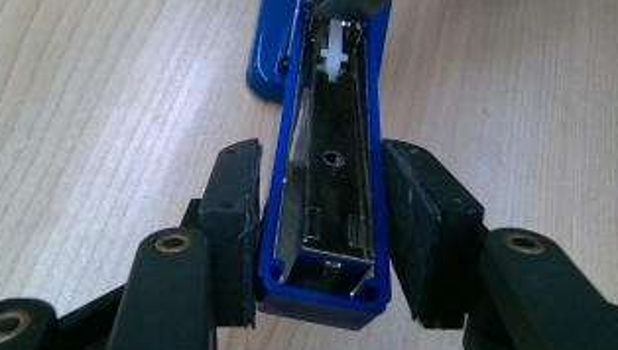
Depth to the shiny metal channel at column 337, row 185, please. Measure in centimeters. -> 8.4
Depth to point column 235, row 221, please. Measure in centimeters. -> 7.3
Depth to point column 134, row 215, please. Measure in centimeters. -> 13.8
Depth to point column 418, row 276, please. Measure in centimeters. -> 7.9
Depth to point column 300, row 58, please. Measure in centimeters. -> 10.4
